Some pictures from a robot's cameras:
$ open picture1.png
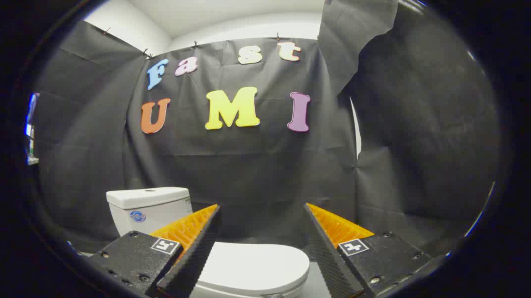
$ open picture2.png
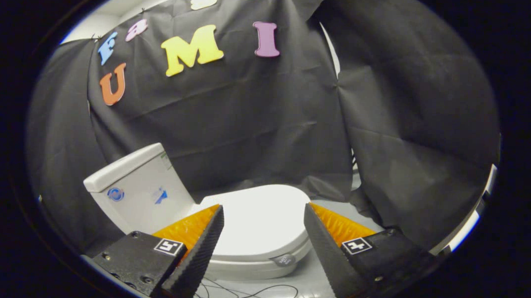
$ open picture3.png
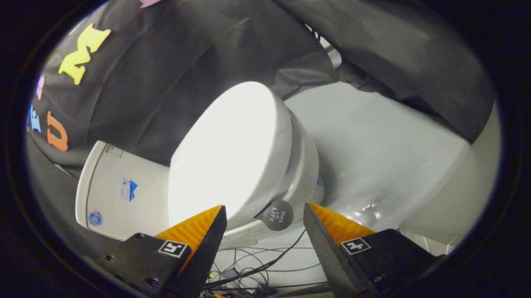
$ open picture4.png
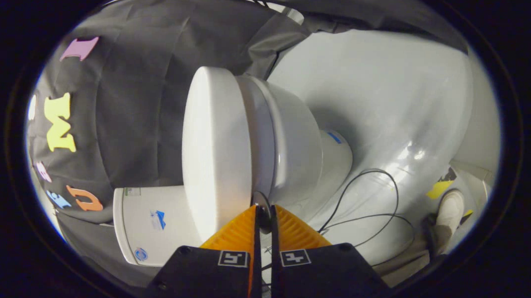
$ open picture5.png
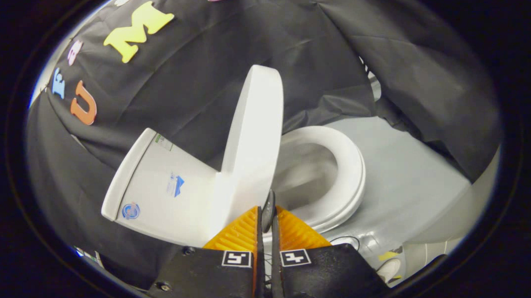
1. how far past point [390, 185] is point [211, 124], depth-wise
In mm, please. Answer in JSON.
{"value_mm": 510}
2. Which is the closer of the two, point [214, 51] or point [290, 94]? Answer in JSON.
{"value": "point [214, 51]"}
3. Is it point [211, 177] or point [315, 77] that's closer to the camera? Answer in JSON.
{"value": "point [211, 177]"}
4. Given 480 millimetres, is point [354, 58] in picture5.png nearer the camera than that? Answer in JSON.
{"value": false}
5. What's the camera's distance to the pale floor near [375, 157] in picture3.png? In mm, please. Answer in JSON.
{"value_mm": 473}
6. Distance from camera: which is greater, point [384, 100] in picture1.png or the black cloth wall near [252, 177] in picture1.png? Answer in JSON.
{"value": "black cloth wall near [252, 177] in picture1.png"}
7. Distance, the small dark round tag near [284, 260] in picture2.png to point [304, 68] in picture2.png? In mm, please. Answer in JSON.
{"value_mm": 1056}
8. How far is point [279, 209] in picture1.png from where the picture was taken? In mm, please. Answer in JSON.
{"value_mm": 1077}
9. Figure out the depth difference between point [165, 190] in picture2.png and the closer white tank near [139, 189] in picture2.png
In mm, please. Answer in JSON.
{"value_mm": 127}
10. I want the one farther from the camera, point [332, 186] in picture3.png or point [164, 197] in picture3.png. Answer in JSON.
{"value": "point [332, 186] in picture3.png"}
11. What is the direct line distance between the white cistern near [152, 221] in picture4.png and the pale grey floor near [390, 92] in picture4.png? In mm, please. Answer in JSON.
{"value_mm": 866}
